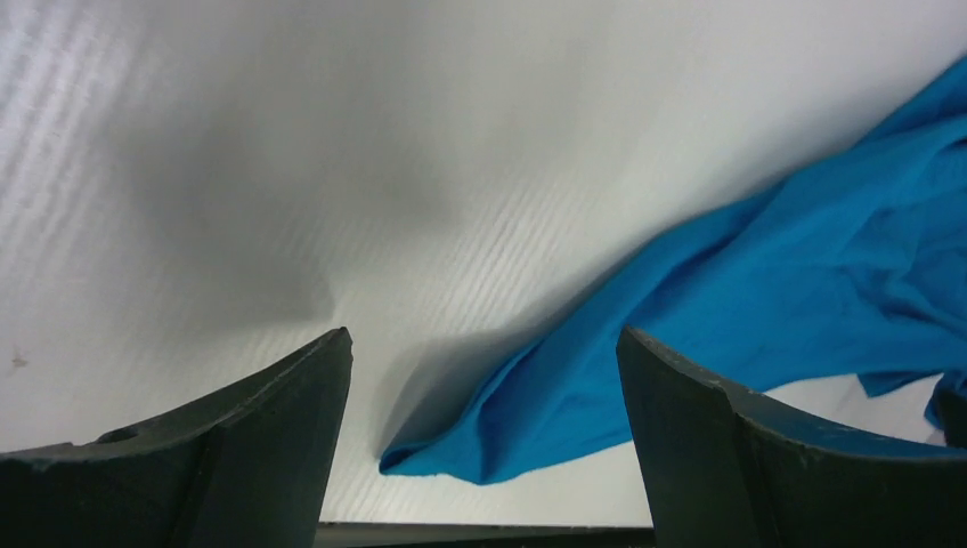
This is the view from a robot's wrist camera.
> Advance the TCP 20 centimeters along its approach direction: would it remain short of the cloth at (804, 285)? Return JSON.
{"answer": false}
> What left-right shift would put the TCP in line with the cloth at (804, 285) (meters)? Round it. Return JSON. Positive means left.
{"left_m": -0.19}
